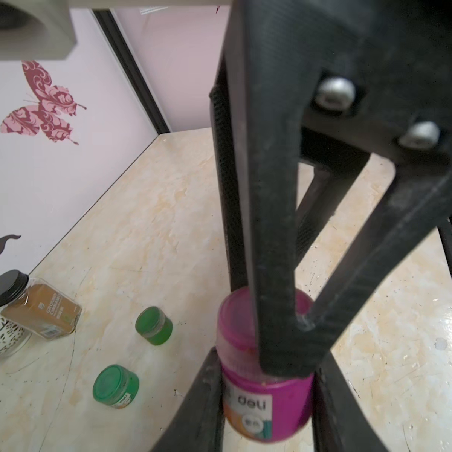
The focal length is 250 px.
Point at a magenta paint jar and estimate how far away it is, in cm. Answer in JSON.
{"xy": [267, 403], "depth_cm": 7.5}
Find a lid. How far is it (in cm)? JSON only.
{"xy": [9, 284], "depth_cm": 31.0}
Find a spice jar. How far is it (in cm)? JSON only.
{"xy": [29, 302], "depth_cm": 32.1}
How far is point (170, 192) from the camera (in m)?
0.567
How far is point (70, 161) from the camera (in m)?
0.602
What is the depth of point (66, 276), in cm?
45.9
